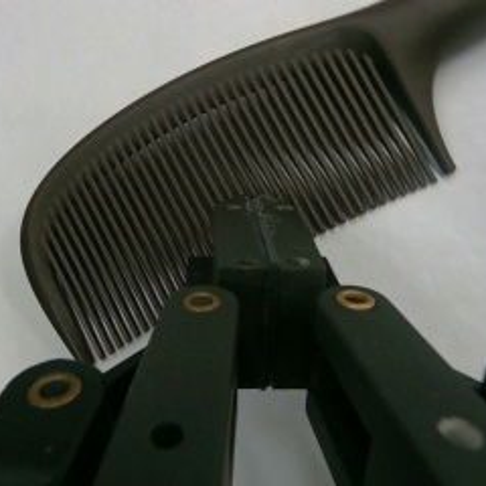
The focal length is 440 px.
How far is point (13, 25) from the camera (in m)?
0.144
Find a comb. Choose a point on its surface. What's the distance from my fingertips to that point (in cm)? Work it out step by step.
Where the fingertips would meet: at (254, 268), depth ≈ 11.2 cm
Comb: at (237, 130), depth ≈ 10.1 cm
Forward = object depth - fingertip depth = 10.1 - 11.2 = -1.1 cm
Right of the fingertips ≈ -0.5 cm
Down from the fingertips ≈ -3.2 cm
Total distance = √(forward² + right² + down²) = √((-1.1)² + (-0.5)² + (-3.2)²) = 3.4 cm
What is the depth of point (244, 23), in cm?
12.6
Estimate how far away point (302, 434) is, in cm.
9.8
